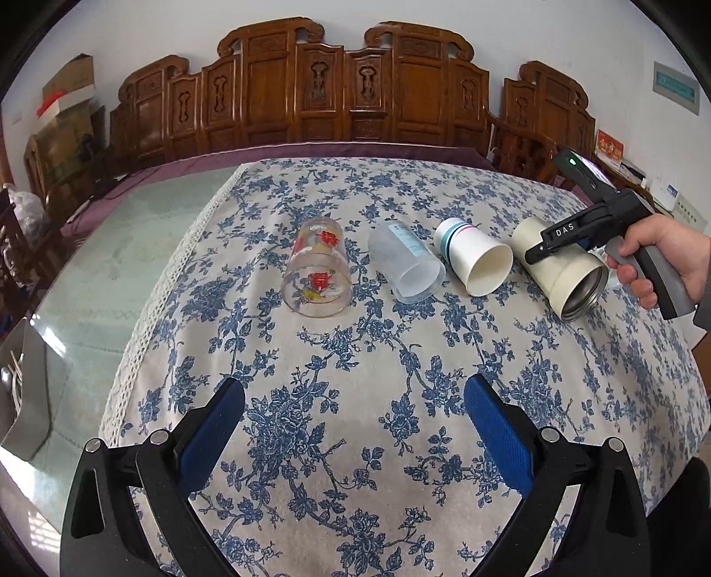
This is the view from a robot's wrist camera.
Q1. Where along the depth axis is point (335, 212), counting from the camera in cm?
A1. Approximately 40.7 cm

Q2. Which is further into the scene, point (322, 164) or point (405, 93)?
A2. Point (405, 93)

Q3. Range to point (257, 120) in cm?
A3. Approximately 101.7 cm

Q4. Based on this photo, what's the distance between point (257, 120) and point (405, 93) in cm?
A4. Approximately 70.0 cm

Q5. I want to know how far point (335, 212) is from point (322, 164). [cm]
A5. Approximately 23.3 cm

Q6. farther from camera: point (214, 341) or point (213, 265)?
A6. Point (213, 265)

Q7. How far does point (339, 160) lie from the point of view of this shot in cm?
A7. Approximately 57.8 cm

